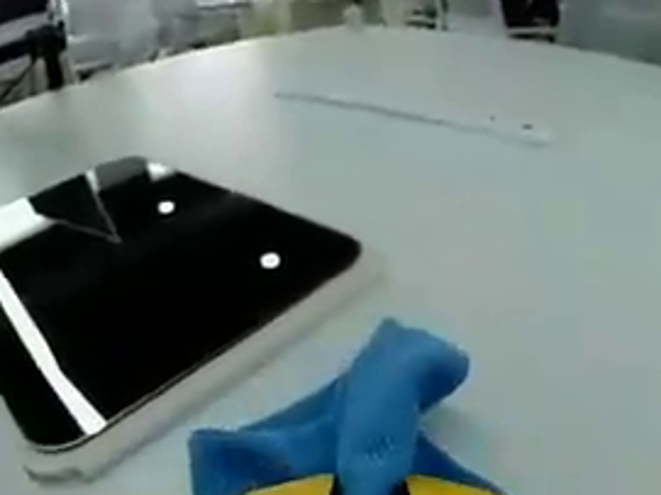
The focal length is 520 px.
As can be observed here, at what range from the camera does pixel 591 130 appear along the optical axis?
1.273ft

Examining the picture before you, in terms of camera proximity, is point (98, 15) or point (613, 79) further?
point (98, 15)

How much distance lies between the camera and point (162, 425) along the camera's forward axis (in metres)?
0.147

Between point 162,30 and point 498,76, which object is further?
point 162,30

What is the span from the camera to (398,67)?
0.637m

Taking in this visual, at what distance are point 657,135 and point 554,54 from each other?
1.446ft

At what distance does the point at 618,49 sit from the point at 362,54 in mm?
506

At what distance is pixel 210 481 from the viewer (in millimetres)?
123

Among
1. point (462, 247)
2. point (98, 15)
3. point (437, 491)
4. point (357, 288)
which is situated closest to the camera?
point (437, 491)

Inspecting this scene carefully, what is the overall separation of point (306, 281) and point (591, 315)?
0.113 m

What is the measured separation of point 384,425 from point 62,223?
238 millimetres

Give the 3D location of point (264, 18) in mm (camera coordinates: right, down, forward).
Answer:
(-539, -1854, 3856)

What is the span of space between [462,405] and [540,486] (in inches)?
1.44

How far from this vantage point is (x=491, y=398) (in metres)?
0.150

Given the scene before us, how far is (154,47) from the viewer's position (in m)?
4.702

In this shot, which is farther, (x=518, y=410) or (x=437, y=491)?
(x=518, y=410)

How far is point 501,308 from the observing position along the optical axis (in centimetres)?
18.9

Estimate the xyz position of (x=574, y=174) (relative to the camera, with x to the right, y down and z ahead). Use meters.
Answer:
(0.156, -0.047, 0.302)

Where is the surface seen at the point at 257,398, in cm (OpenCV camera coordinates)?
(-2.3, 4.8, 15.6)

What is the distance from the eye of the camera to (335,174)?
1.040 ft

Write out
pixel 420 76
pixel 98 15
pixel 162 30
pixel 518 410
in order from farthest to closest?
pixel 98 15, pixel 162 30, pixel 420 76, pixel 518 410

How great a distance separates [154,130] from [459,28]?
2.039 metres

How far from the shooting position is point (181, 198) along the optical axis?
0.931ft
